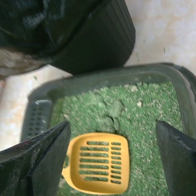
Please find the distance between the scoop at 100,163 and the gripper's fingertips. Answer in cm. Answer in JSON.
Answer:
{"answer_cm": 21.1}
